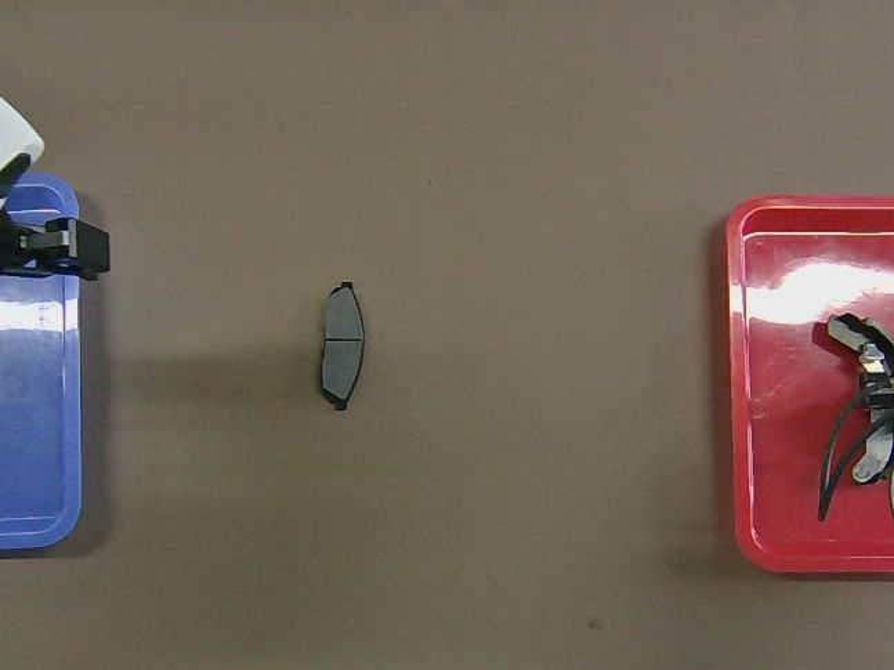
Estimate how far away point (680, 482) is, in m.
0.85
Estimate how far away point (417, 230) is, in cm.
87.8
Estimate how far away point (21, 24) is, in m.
0.90
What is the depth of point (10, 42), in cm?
89.3
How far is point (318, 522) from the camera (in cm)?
84.5
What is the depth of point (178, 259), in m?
0.88
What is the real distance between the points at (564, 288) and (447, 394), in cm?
14.7
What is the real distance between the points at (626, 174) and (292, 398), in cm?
37.3
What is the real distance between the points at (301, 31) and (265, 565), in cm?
49.9
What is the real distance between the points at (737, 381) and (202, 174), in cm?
52.4
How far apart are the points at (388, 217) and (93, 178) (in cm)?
27.8
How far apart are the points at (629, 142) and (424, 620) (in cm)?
47.8
